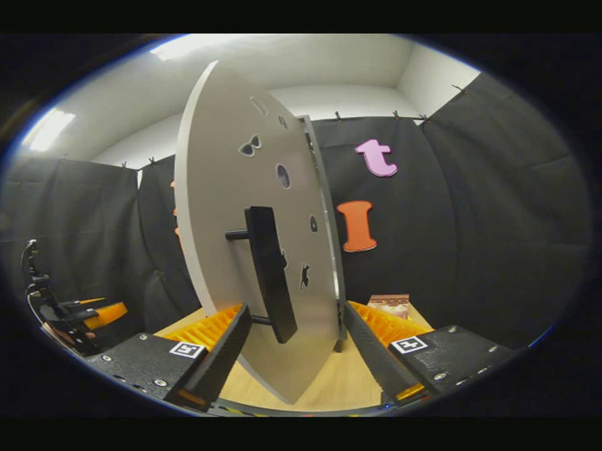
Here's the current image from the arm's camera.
Pixel (361, 260) or pixel (360, 103): which one is nearer the camera?
pixel (361, 260)
Depth to pixel (132, 165), please. [cm] Just the number.
187.3
Does pixel (416, 249) fall at a range of less than 45 centimetres from the camera?
no
How far does pixel (132, 165) sit from pixel (361, 260) (cm)? Just the number.
298.8
